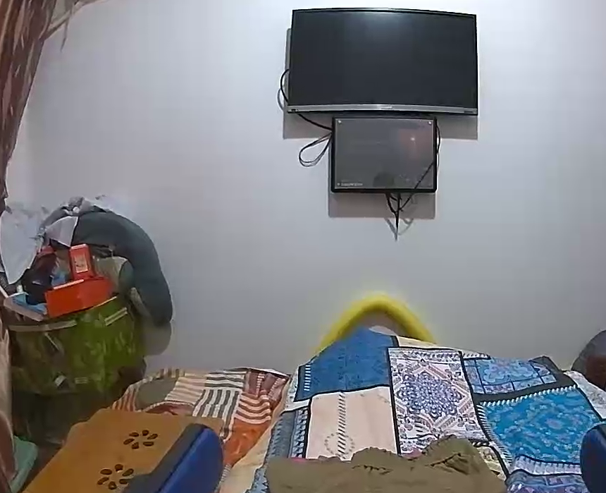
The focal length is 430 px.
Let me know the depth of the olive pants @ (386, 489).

513 millimeters.

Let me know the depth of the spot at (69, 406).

1458 millimeters.

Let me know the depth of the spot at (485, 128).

1604 millimeters.

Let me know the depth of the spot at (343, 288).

1742 millimeters.

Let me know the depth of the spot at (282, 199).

1735 millimeters.

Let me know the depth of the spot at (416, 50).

1540 millimeters.

